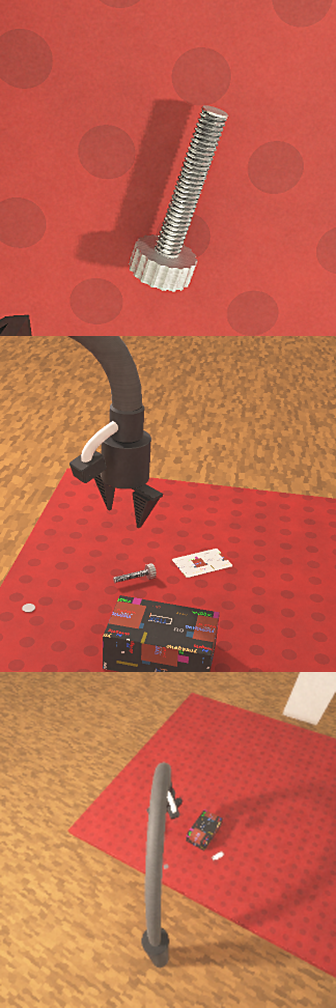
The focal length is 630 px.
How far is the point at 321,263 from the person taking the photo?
25.1 cm

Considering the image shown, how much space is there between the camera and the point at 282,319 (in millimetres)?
260

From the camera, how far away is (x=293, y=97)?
22.8cm

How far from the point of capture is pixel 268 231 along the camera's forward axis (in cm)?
24.6

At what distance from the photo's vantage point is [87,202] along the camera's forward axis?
0.795 ft

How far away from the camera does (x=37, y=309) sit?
0.26 metres

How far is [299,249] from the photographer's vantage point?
249 millimetres
